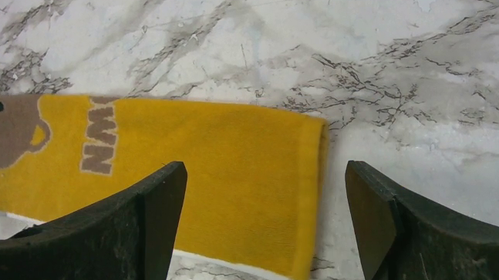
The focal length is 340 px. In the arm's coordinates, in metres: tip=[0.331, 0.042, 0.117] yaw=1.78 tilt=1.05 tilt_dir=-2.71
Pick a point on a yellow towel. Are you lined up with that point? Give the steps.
Yellow towel: pixel (51, 151)
Going straight down, the gripper lands at: (321, 167)
Error right in the image ≈ -0.279 m
Error up in the image ≈ 0.019 m
Image right, in the arm's axes = (cos(yaw), sin(yaw)) = (cos(1.78), sin(1.78)) = (-0.208, 0.978)
Image up, in the arm's axes = (-sin(yaw), cos(yaw)) = (-0.978, -0.208)
Move = error right × image right + error up × image up = -0.279 × (-0.208, 0.978) + 0.019 × (-0.978, -0.208) = (0.039, -0.277) m
New position = tip + move = (0.331, 0.042) + (0.039, -0.277) = (0.370, -0.235) m
Length of the move = √(0.039² + (-0.277)²) = 0.280 m
Lined up (within 0.02 m)? 0.280 ≥ 0.02, so no
